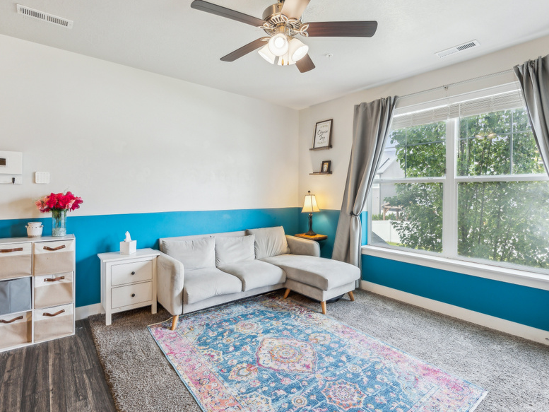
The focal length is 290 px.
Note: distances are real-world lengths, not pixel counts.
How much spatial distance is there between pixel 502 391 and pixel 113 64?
15.1 ft

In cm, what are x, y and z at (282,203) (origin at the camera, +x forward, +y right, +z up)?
(486, 15, 6)

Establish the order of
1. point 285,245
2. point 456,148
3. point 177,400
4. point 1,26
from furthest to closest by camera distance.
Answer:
1. point 285,245
2. point 456,148
3. point 1,26
4. point 177,400

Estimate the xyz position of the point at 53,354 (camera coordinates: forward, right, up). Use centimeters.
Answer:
(241, -184, -123)

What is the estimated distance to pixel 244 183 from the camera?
4.34m

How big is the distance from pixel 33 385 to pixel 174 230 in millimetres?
1941

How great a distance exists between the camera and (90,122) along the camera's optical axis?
305cm

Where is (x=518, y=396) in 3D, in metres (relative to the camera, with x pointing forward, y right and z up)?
(1.99, 1.65, -1.27)

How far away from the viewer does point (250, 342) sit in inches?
103

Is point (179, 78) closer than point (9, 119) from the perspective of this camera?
No

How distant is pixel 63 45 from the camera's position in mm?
2764

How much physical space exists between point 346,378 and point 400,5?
9.27 ft

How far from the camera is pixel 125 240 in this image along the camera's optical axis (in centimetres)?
326

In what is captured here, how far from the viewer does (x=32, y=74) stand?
2.72 metres

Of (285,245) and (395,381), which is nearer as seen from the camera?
(395,381)

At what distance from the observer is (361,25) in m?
1.81

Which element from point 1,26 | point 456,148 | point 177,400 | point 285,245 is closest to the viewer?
point 177,400

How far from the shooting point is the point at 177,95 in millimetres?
3605

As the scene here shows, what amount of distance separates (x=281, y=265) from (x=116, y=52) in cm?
300

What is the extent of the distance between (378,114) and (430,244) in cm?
177

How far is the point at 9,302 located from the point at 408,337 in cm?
353

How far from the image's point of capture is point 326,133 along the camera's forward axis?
178 inches

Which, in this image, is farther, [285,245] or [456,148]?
[285,245]
